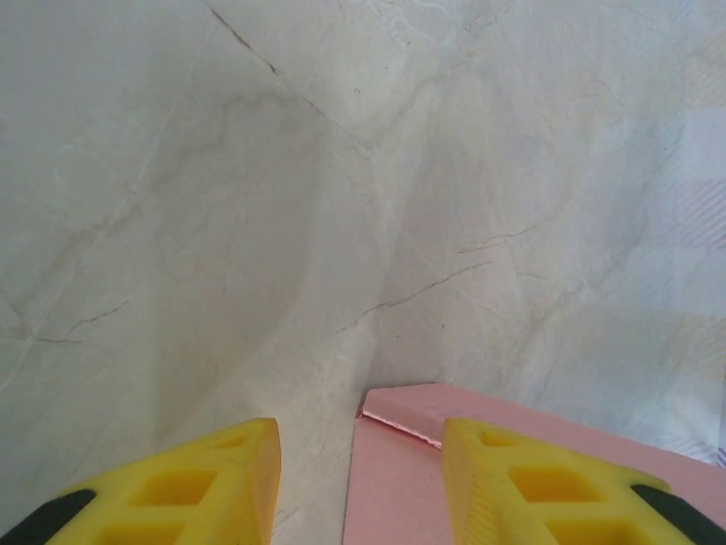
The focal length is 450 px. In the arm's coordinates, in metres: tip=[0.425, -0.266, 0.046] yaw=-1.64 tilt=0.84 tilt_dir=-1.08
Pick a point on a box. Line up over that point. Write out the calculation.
Box: at (397, 483)
Spot straight below the gripper: (296, 414)
Error right in the picture ≈ 0.020 m
Error up in the picture ≈ -0.020 m
Picture right, in the arm's axes = (cos(yaw), sin(yaw)) = (cos(-1.64), sin(-1.64)) = (-0.069, -0.998)
Picture up, in the arm's axes = (-sin(yaw), cos(yaw)) = (0.998, -0.069)
Move = error right · picture right + error up · picture up = 0.020 · (-0.069, -0.998) + (-0.020) · (0.998, -0.069) = (-0.021, -0.019) m
New position = tip + move = (0.425, -0.266) + (-0.021, -0.019) = (0.404, -0.285) m
Length of the move = √((-0.021)² + (-0.019)²) = 0.028 m
Lined up before moving (within 0.02 m)? 0.028 ≥ 0.02, so no
